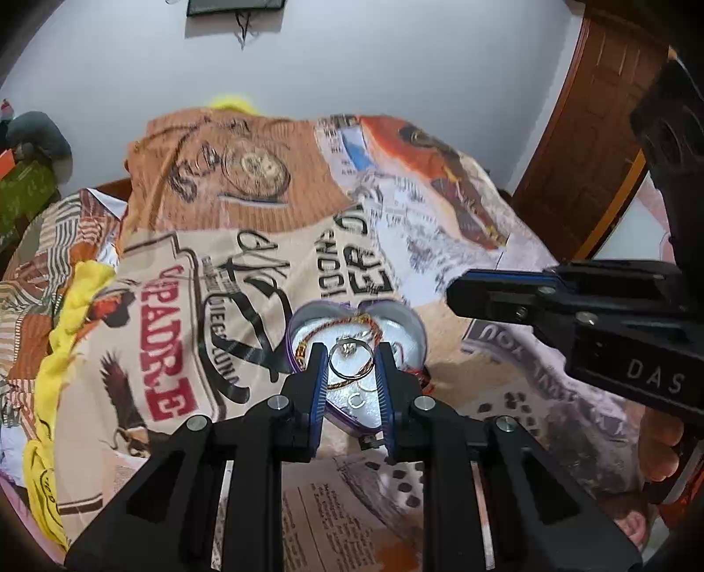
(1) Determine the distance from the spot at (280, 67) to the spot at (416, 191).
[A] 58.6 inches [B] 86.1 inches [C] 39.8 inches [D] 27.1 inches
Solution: C
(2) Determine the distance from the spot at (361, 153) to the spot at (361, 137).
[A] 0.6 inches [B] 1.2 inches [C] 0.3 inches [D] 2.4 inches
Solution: D
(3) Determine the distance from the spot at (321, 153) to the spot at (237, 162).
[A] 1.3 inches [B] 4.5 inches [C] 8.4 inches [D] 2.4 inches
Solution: C
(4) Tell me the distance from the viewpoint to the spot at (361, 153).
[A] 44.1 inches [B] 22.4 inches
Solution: B
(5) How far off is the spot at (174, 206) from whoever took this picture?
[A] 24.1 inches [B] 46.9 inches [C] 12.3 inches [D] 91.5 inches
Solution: C
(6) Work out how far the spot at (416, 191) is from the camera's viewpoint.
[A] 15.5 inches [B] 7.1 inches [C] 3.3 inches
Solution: A
